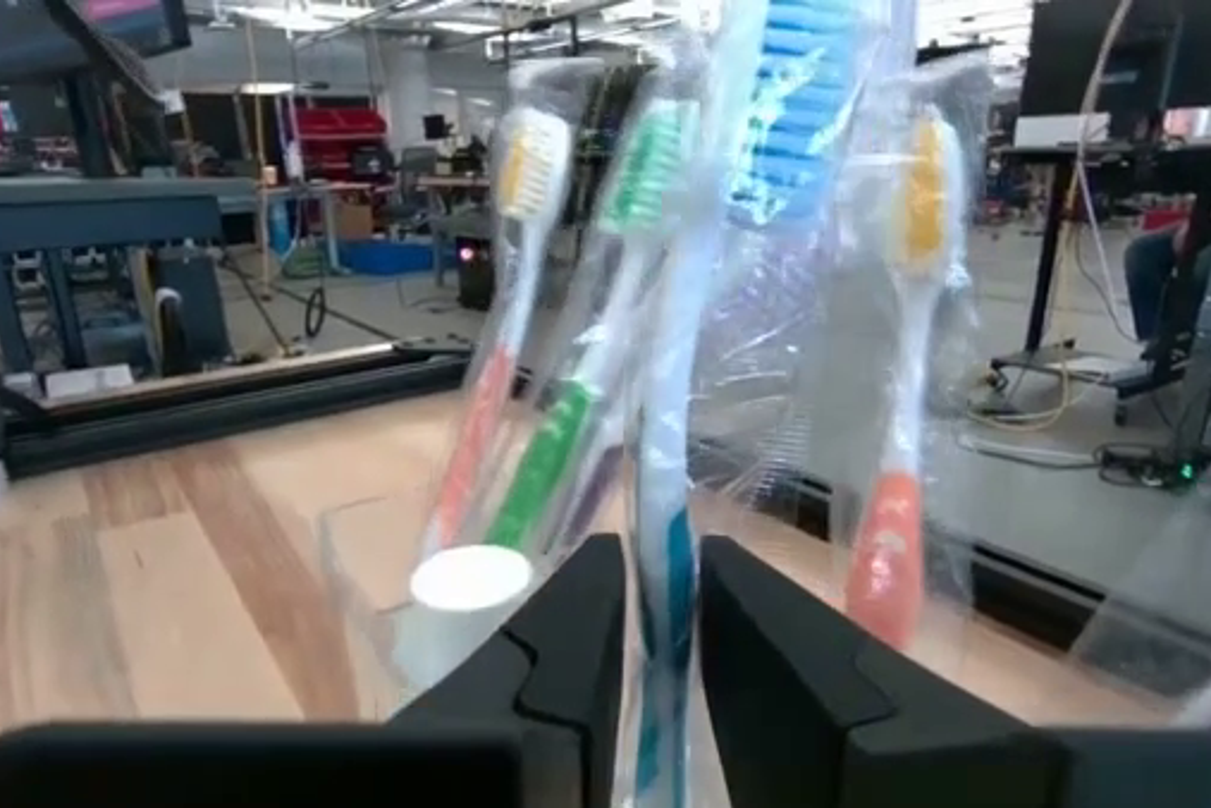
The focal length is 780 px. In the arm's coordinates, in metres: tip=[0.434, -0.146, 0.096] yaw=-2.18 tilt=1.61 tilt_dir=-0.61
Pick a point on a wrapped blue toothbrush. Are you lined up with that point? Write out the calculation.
Wrapped blue toothbrush: pixel (662, 517)
Spot straight below the gripper: (660, 564)
Offset right in the image ≈ 0.000 m
Offset up in the image ≈ -0.010 m (measured in the arm's xy plane; from this camera angle, the point appears above the landing spot)
Image right, in the arm's axes = (cos(yaw), sin(yaw)) = (cos(-2.18), sin(-2.18)) = (-0.572, -0.820)
Image up, in the arm's axes = (-sin(yaw), cos(yaw)) = (0.820, -0.572)
Move = offset right · image right + offset up · image up = 0.000 · (-0.572, -0.820) + (-0.010) · (0.820, -0.572) = (-0.008, 0.006) m
New position = tip + move = (0.434, -0.146) + (-0.008, 0.006) = (0.426, -0.140) m
Length of the move = √((-0.008)² + 0.006²) = 0.010 m
Lined up (within 0.02 m)? 0.010 < 0.02, so yes
